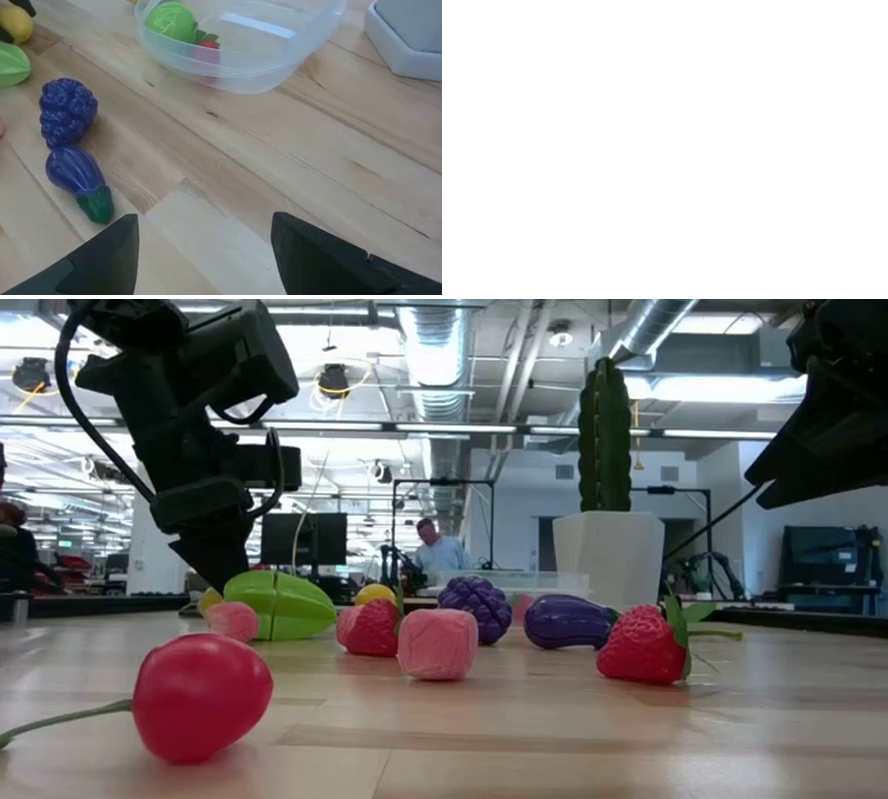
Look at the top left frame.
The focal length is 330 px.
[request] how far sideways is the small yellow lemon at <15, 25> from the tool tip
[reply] left: 19.7 centimeters
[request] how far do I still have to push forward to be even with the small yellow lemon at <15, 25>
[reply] 32.3 centimeters
